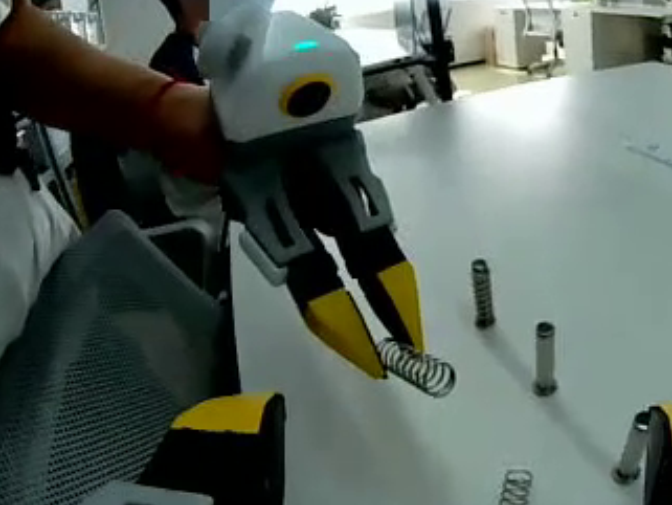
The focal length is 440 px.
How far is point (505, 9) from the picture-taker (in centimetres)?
377.8

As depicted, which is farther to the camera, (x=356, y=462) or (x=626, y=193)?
(x=626, y=193)

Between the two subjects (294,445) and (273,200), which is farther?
(294,445)

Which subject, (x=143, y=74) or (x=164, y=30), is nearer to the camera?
(x=143, y=74)

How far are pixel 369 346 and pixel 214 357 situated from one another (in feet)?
0.753

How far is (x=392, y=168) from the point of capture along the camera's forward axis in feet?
2.104

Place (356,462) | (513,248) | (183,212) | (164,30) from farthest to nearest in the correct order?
(164,30) → (183,212) → (513,248) → (356,462)

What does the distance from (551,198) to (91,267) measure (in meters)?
0.479

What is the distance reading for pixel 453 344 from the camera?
0.328 m

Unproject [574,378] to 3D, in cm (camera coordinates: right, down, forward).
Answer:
(15.7, 9.2, 26.6)

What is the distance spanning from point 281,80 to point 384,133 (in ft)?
2.081

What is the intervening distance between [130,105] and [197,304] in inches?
8.02

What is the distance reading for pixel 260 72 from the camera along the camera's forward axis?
0.189 m

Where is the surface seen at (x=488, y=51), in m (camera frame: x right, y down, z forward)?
(1.605, -2.200, 4.290)

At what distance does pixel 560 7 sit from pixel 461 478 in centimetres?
440.4

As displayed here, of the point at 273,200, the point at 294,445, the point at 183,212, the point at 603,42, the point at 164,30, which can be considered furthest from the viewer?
the point at 164,30

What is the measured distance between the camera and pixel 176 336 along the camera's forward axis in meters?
0.367

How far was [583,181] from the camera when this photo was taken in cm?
48.4

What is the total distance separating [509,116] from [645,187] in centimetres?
36.4

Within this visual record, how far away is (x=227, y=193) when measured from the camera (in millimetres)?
233

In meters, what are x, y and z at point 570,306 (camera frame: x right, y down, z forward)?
(0.185, 0.049, 0.321)

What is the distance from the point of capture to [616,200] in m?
0.430

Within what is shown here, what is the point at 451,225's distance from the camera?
1.551 feet
